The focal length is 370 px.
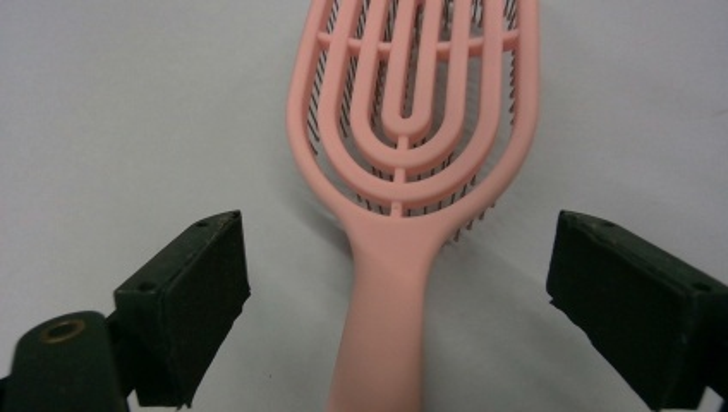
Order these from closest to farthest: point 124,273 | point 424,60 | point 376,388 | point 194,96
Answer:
point 376,388, point 424,60, point 124,273, point 194,96

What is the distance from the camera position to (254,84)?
0.158m

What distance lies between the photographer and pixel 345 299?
0.123m

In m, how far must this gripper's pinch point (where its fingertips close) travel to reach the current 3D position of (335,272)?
0.028

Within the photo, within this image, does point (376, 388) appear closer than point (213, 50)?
Yes

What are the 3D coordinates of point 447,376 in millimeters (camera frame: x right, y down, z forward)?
(25, 52, 112)

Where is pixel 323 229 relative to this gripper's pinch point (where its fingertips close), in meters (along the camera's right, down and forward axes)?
(-0.023, 0.002, 0.020)

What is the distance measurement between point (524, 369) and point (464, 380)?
0.72 inches

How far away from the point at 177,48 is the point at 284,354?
5.59 inches

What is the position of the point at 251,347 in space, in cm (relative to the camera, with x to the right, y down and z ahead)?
(-3.6, 4.6, 12.0)

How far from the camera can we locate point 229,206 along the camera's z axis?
139 mm

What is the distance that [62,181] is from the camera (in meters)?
0.149

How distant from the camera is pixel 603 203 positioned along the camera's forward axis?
127mm

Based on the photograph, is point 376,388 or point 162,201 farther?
point 162,201

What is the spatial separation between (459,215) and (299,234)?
5.8 cm

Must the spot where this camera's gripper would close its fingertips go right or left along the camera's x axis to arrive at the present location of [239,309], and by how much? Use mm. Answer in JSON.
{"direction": "left", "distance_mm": 38}

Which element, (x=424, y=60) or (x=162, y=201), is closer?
(x=424, y=60)

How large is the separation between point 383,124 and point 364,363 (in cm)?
6.4

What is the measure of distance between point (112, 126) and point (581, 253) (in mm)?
177

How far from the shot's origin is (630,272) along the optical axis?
2.65 inches

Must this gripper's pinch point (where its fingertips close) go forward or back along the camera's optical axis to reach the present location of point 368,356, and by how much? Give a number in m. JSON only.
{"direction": "back", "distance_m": 0.021}

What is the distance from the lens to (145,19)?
0.177m

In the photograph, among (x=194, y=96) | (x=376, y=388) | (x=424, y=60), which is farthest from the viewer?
(x=194, y=96)

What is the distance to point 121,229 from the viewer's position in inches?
5.49

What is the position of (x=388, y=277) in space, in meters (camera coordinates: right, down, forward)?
(0.007, 0.018, 0.096)

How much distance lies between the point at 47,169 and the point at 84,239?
3.9cm

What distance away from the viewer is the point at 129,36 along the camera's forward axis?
0.174 meters
